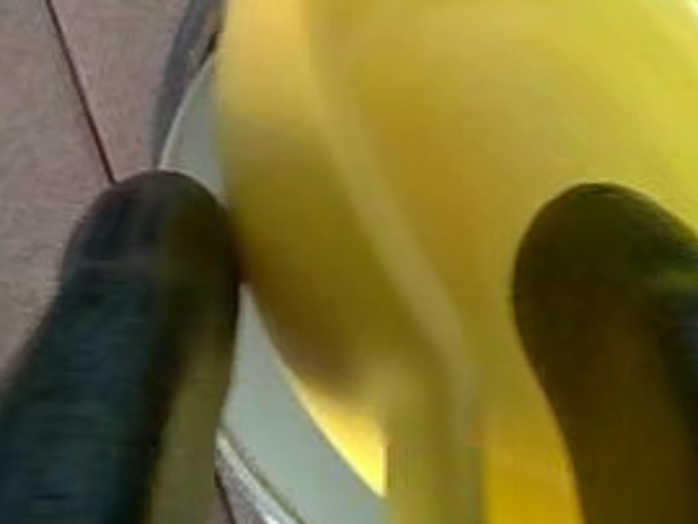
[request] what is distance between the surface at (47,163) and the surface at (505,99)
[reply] 8.2 cm
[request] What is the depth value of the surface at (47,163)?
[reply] 18.0 cm
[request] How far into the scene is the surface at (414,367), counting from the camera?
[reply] 8.1 cm
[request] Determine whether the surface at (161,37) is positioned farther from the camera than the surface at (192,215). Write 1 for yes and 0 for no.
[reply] 1
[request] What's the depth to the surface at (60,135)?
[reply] 18.1 cm
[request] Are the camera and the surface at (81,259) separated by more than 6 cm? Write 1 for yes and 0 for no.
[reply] 1
